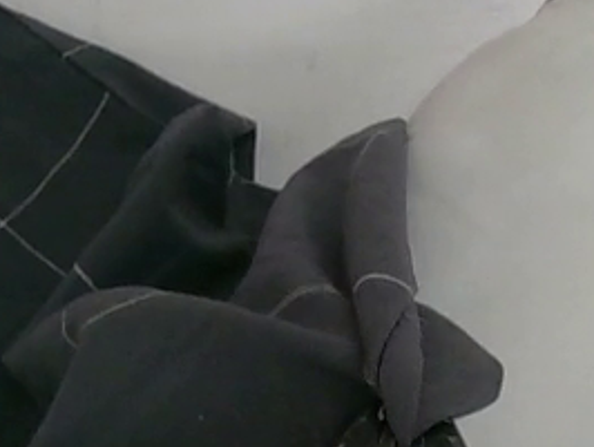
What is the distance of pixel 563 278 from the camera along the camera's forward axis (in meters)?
0.290

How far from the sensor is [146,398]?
170mm

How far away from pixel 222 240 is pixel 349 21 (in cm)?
11.8

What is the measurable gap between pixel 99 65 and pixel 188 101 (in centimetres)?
3.9

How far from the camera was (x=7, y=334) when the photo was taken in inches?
13.48

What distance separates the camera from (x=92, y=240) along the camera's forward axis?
1.163ft

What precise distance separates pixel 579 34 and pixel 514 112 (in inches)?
1.71

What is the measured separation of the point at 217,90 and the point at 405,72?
3.15 inches

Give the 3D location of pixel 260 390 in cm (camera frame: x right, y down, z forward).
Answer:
(-0.6, 3.0, 15.6)

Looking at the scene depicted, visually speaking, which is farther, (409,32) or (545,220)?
(409,32)

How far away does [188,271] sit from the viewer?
33.1cm

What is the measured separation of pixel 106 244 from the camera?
0.345 metres

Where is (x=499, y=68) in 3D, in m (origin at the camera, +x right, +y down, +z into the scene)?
(0.070, -0.053, 0.302)

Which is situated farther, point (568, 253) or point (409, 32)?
point (409, 32)

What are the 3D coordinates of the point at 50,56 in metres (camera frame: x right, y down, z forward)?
(-0.098, -0.066, 0.385)

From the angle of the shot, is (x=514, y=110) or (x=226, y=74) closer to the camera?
(x=514, y=110)

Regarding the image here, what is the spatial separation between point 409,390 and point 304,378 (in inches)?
0.88

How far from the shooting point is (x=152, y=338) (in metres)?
0.172

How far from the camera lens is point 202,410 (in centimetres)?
16.2

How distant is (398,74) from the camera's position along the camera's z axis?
1.256 ft

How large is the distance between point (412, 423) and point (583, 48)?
216mm
